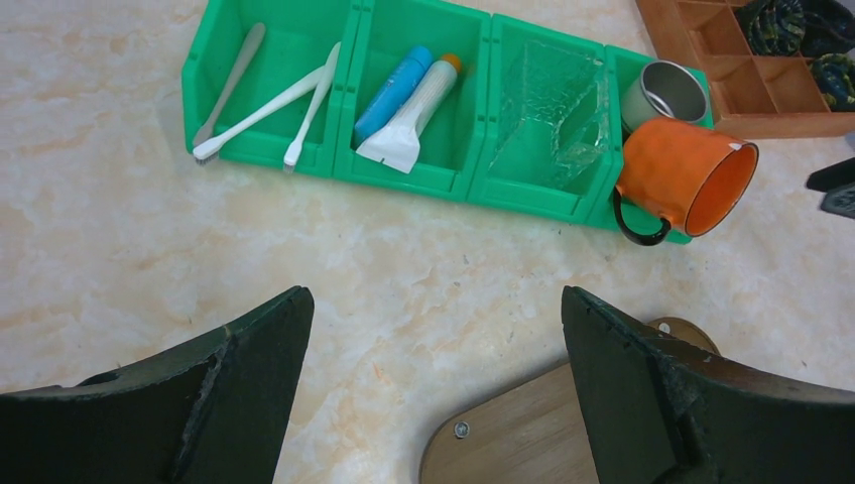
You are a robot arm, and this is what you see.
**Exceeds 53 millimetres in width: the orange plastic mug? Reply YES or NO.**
YES

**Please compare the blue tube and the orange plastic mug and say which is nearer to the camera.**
orange plastic mug

